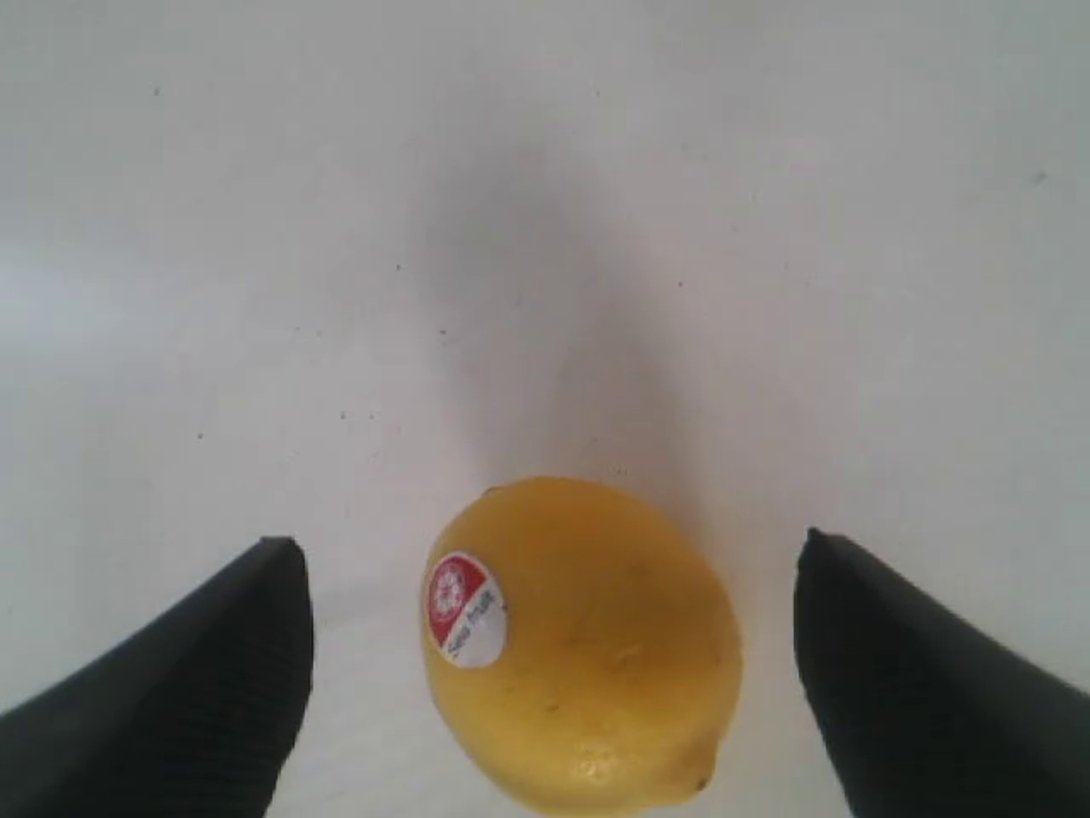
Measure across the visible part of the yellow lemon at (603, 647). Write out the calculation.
Physical size ≈ 5.5 cm
Edge pixels: (424, 647), (741, 647)
Size in pixels = 741 - 424 = 317 px
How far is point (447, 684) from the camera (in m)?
0.143
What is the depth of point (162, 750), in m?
0.079
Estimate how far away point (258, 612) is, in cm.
9.8
